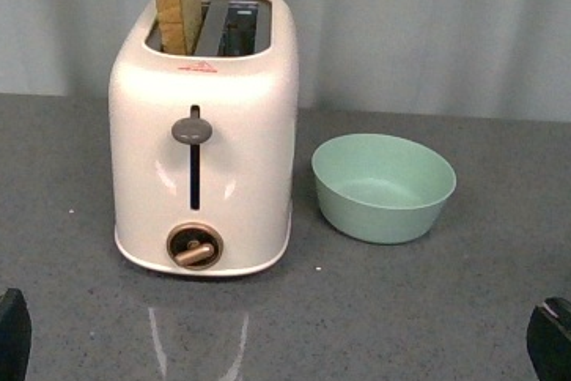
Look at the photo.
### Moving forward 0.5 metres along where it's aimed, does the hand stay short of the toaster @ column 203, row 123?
no

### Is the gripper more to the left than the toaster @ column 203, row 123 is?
no

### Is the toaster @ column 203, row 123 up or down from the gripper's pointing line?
down

